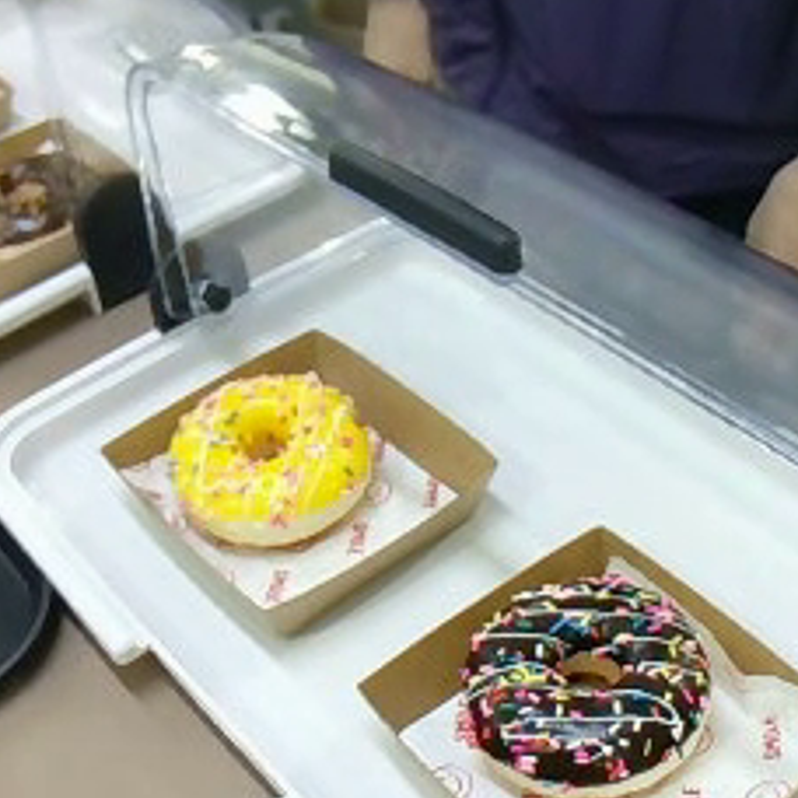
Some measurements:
the donut located at (589, 673) width (real)	9 centimetres.
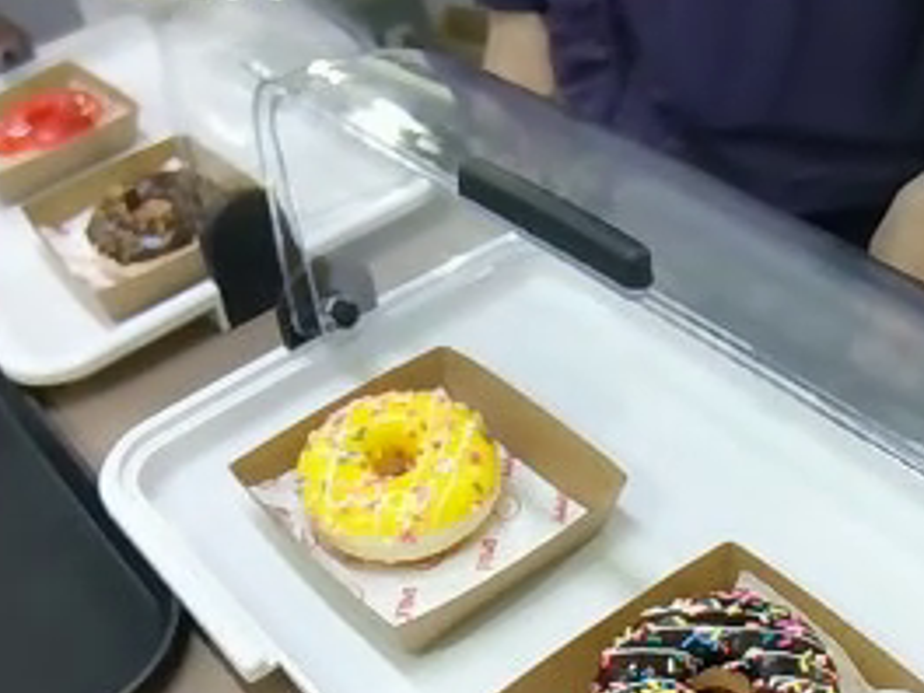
the yellow donut located at (404, 467) width (real)	9 centimetres.
